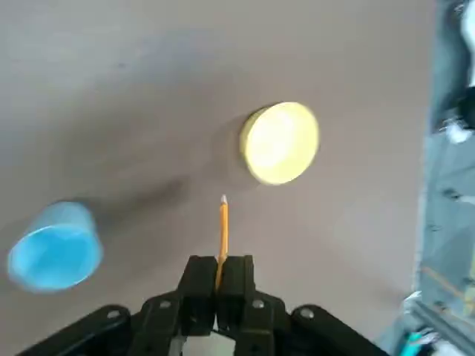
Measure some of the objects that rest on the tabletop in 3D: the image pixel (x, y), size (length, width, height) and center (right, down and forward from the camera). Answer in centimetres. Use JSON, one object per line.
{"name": "blue cup", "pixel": [61, 248], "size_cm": [8.2, 7.4, 8.1], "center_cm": [-20.4, 7.1, 32.9]}
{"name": "yellow cup", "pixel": [279, 142], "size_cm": [12.0, 11.6, 4.3], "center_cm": [5.7, -5.3, 43.3]}

